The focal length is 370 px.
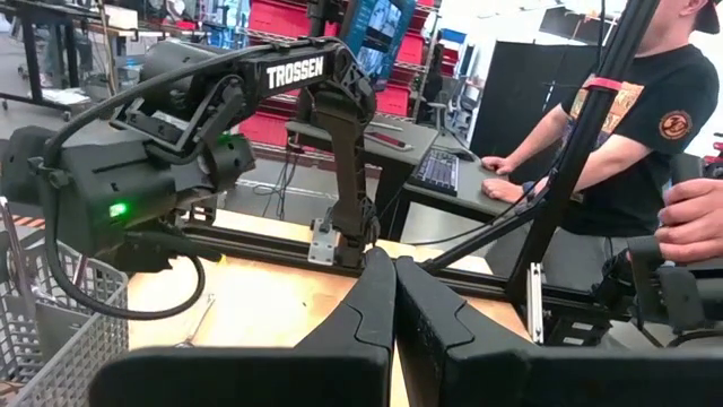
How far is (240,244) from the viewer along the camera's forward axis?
73.8 centimetres

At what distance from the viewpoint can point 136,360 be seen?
3.5 cm

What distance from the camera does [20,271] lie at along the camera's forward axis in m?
0.351

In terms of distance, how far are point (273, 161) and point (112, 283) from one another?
2.323 meters

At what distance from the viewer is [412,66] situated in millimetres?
2312

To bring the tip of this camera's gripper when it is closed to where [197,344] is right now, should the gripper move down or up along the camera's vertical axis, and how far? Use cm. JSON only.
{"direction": "down", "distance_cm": 17.5}

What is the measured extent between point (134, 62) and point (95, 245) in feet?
15.971

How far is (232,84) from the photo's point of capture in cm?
27.6

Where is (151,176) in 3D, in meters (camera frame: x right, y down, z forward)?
(-0.152, -0.021, 0.260)

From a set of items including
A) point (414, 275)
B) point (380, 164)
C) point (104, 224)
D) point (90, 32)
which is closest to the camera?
point (414, 275)

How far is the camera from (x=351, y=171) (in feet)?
1.918

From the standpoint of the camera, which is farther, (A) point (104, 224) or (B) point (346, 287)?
(B) point (346, 287)

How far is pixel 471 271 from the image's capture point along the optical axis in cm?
82.5

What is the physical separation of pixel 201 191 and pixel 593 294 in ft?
2.910

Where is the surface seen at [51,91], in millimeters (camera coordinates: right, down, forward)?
(-3012, -1115, 3485)

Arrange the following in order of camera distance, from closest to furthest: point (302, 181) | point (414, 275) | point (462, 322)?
point (462, 322)
point (414, 275)
point (302, 181)

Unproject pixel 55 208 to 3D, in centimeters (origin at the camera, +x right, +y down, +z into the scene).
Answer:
(-20.4, 0.1, 23.9)

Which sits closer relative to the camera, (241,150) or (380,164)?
(241,150)

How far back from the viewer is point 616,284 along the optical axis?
797mm

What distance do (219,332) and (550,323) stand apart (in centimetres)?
67.5

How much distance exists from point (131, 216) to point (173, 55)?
122 mm

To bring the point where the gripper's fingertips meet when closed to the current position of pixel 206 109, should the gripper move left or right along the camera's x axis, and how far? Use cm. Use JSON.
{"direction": "left", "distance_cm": 12.4}

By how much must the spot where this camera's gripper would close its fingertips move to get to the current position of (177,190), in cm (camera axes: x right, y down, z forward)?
(-15.2, -3.2, 16.8)

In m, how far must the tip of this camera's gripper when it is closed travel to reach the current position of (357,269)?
0.640

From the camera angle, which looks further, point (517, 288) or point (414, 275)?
point (517, 288)

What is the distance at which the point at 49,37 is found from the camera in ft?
11.132

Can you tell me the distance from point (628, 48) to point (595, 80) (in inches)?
2.54
